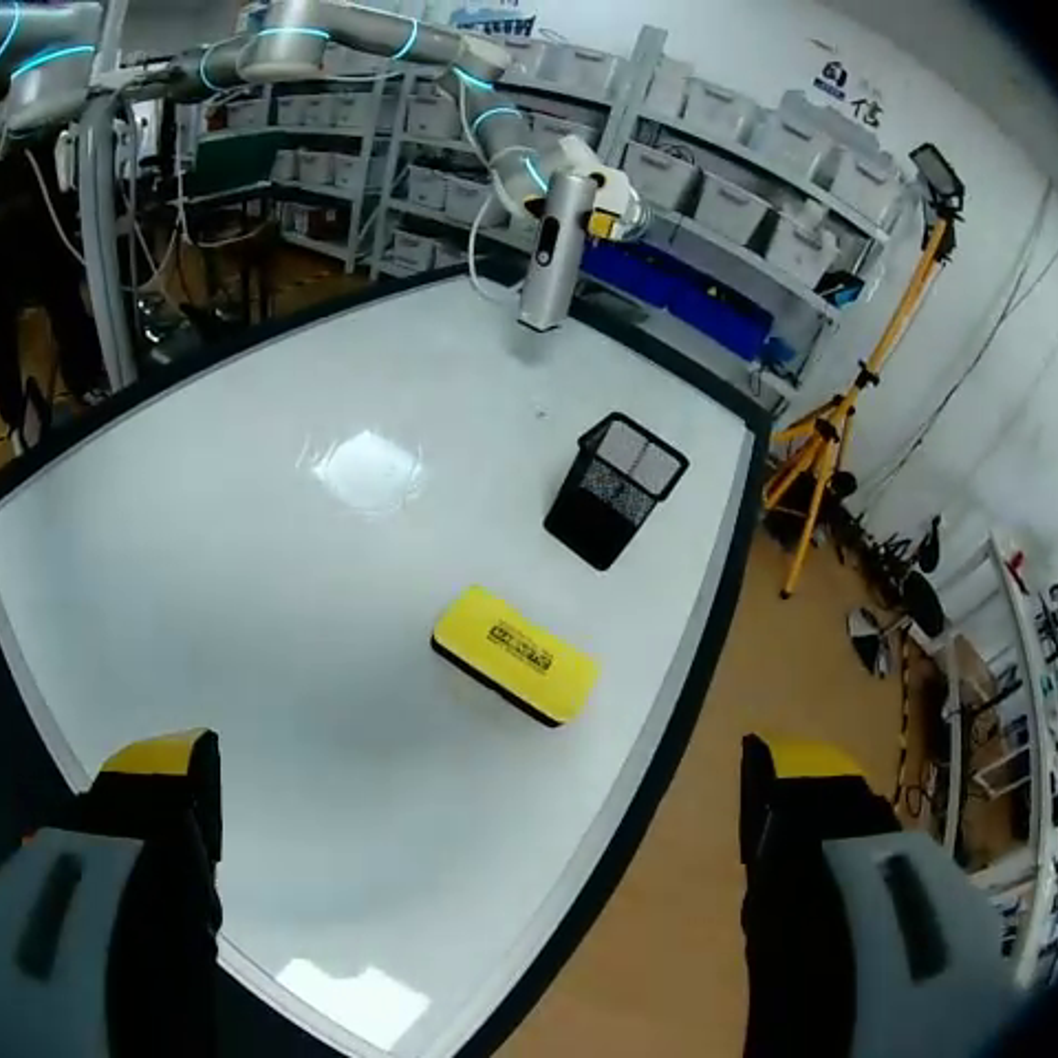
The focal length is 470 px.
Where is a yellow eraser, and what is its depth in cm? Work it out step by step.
Location: (481, 633)
Endpoints: (445, 613), (585, 701)
Apparent span = sqrt((585 - 445)^2 + (701 - 613)^2) = 165 px
True span: about 10.9 cm
Distance = focal length * true span / apparent span = 470 * 10.9 / 165 = 31.0 cm
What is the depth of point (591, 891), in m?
0.225
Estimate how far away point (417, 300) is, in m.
0.653
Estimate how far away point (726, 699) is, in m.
1.221
